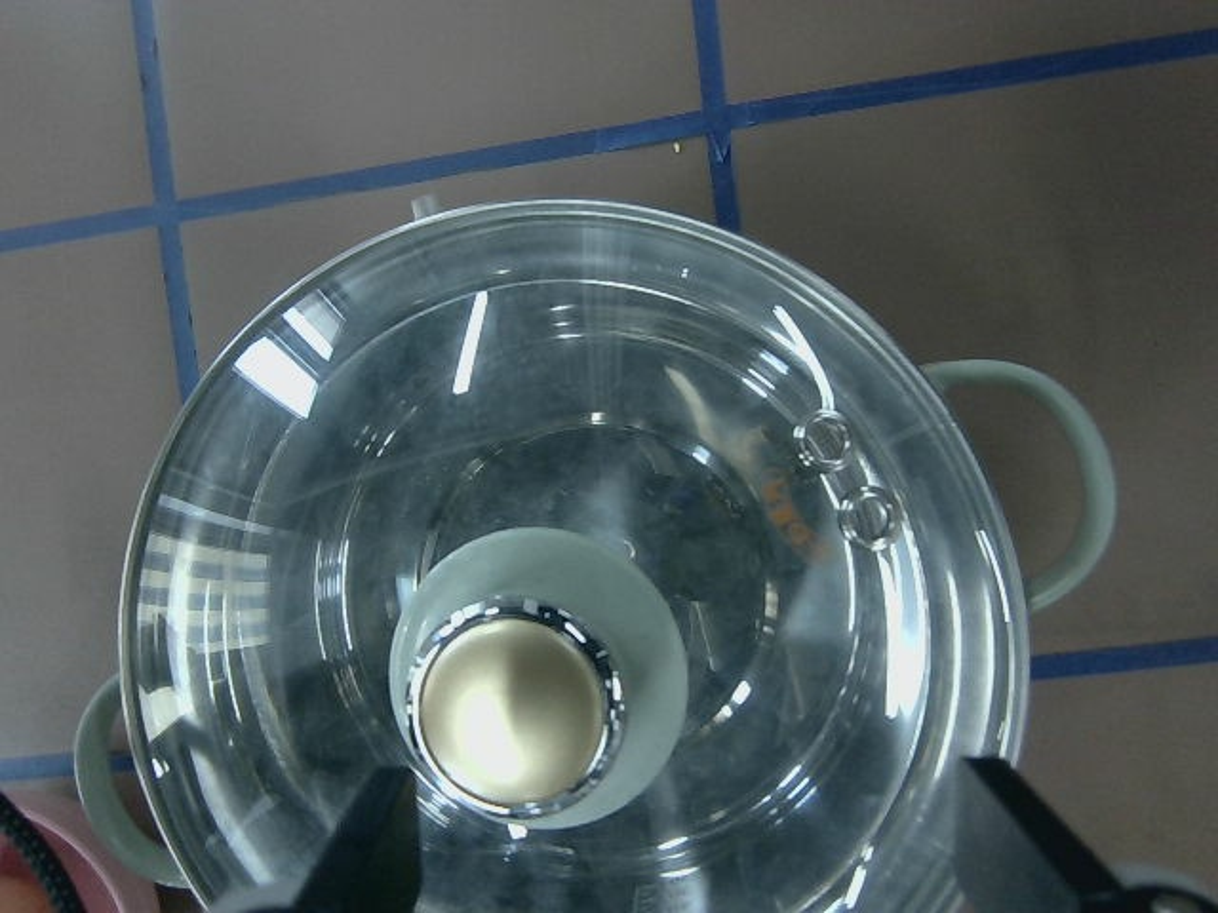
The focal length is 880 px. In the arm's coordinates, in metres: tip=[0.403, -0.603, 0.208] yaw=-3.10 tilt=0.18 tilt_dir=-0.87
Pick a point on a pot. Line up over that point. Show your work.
Pot: at (670, 657)
Spot straight below the gripper: (688, 718)
Offset right in the image ≈ -0.004 m
Offset up in the image ≈ 0.014 m
Image right, in the arm's axes = (cos(yaw), sin(yaw)) = (cos(-3.10), sin(-3.10)) = (-0.999, -0.042)
Image up, in the arm's axes = (-sin(yaw), cos(yaw)) = (0.042, -0.999)
Move = offset right × image right + offset up × image up = -0.004 × (-0.999, -0.042) + 0.014 × (0.042, -0.999) = (0.005, -0.014) m
New position = tip + move = (0.403, -0.603) + (0.005, -0.014) = (0.408, -0.617) m
Length of the move = √(0.005² + (-0.014)²) = 0.015 m
Already lined up (within 0.02 m)? 0.015 < 0.02, so yes
